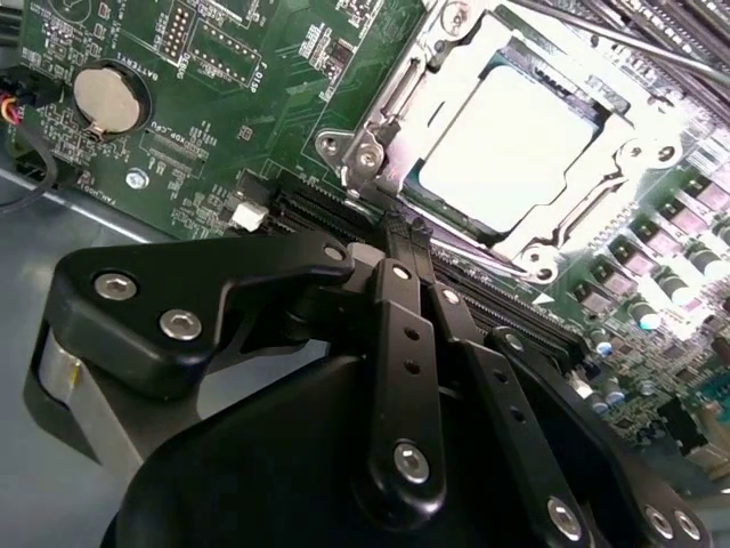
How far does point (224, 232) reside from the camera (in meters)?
0.155

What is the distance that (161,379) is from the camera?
0.068 metres

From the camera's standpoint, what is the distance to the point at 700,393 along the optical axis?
8.00 inches

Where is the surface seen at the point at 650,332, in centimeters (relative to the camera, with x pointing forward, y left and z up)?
(18.7, -12.0, -2.5)

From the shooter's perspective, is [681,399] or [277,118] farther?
[681,399]

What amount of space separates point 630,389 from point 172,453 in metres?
0.211

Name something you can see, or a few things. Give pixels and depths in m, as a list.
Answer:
- cpu cover (395, 107): 0.136 m
- green motherboard (228, 103): 0.143 m

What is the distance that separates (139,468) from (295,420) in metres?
0.022

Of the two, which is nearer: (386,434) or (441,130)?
(386,434)

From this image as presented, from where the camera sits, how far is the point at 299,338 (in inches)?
4.28

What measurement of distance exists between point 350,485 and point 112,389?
0.127 feet

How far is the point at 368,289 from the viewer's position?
0.375 feet

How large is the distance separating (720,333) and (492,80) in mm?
148

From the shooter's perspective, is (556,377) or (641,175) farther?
(641,175)

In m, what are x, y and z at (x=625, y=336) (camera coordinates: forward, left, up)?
(0.189, -0.110, -0.027)

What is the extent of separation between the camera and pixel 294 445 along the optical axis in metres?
0.066

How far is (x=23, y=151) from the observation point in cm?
15.4

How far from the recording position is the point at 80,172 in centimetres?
15.7
